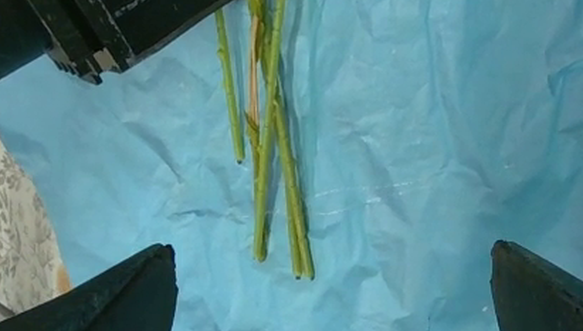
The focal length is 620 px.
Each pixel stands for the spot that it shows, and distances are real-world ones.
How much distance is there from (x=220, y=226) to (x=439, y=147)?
162 mm

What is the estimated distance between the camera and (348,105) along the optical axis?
0.293 meters

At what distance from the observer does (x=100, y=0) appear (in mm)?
282

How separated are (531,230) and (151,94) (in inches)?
10.85

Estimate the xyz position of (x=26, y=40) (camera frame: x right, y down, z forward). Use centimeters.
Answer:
(-11.6, -5.4, 27.8)

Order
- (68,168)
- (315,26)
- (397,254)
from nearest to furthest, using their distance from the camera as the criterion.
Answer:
(397,254) → (315,26) → (68,168)

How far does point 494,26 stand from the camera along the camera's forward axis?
0.767ft

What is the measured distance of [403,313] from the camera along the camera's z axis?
0.905 feet

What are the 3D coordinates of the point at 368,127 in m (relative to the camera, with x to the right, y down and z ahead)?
(0.036, -0.018, 0.286)

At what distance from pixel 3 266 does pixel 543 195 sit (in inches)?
22.78

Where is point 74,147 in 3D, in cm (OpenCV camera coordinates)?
(-16.5, -1.4, 48.2)

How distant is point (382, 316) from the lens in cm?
28.5

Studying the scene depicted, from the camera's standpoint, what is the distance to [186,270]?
40.3cm

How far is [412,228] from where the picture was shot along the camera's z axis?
27.3cm

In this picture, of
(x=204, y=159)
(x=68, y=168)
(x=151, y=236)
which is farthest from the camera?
(x=68, y=168)

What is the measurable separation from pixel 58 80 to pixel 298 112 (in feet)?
0.798

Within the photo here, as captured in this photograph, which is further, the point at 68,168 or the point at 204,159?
the point at 68,168

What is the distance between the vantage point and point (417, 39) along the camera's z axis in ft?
0.864

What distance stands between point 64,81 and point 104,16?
0.687ft

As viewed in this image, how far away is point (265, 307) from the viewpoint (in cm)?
35.0

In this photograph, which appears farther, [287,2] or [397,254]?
[287,2]

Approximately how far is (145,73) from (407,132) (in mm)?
211

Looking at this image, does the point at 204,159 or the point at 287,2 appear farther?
the point at 204,159
